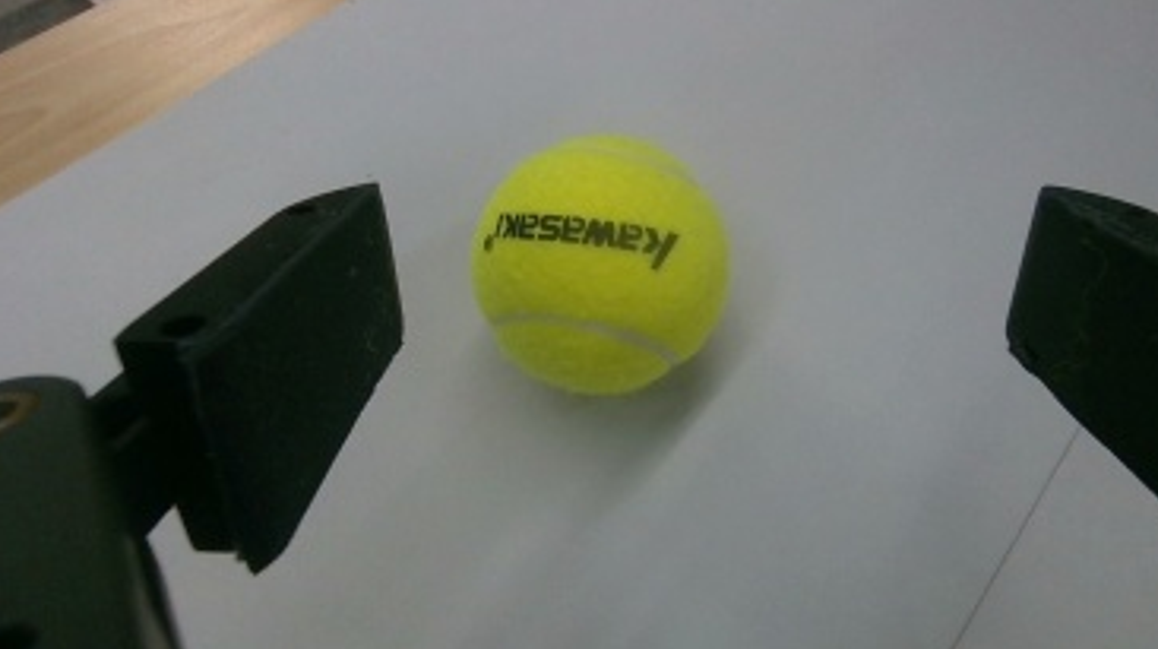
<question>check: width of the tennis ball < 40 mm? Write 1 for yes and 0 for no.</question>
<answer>0</answer>
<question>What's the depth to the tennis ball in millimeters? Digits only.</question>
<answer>150</answer>
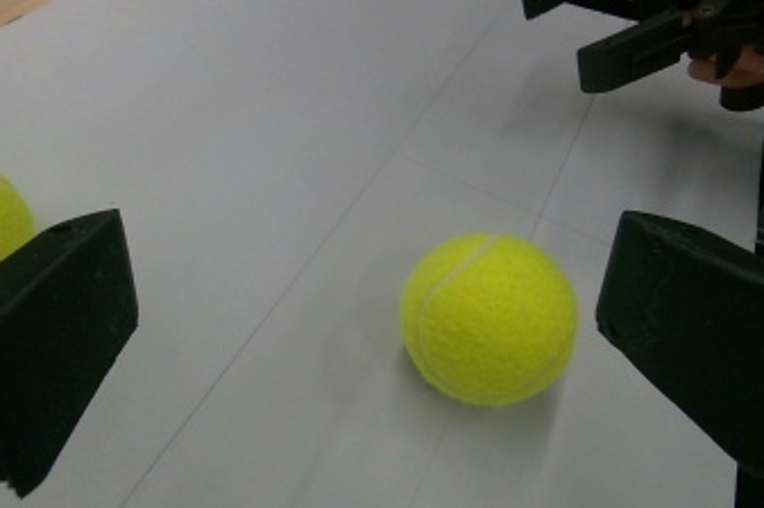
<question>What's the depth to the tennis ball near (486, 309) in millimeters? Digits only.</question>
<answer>167</answer>
